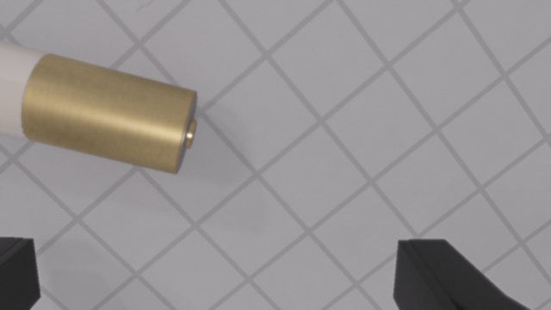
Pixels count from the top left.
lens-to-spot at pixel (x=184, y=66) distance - 4.0 inches
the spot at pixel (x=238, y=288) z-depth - 4.6 inches
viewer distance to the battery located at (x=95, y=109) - 3.3 inches
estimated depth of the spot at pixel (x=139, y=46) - 3.9 inches
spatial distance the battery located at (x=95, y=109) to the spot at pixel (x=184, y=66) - 1.0 inches
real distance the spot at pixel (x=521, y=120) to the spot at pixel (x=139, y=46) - 3.6 inches
